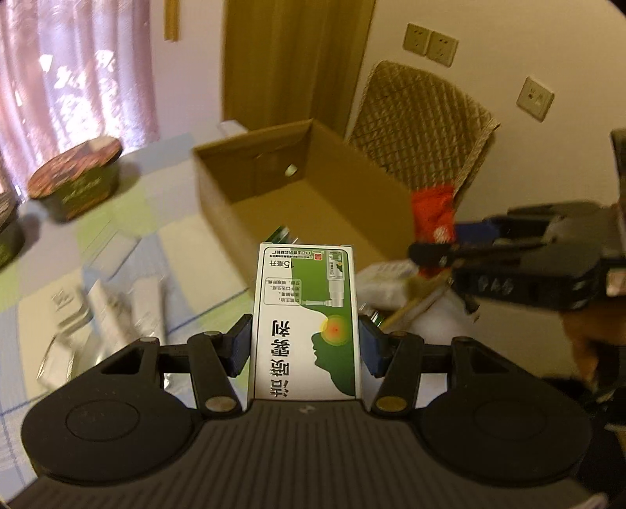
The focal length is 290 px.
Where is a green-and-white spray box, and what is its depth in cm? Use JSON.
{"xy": [305, 356], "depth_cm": 13.1}
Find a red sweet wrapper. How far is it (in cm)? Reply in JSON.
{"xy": [433, 204], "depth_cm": 20.8}
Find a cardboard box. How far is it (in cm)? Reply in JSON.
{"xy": [337, 198], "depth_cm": 49.1}
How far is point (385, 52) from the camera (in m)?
0.740
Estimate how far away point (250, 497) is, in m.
0.035
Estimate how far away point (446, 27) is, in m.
0.553
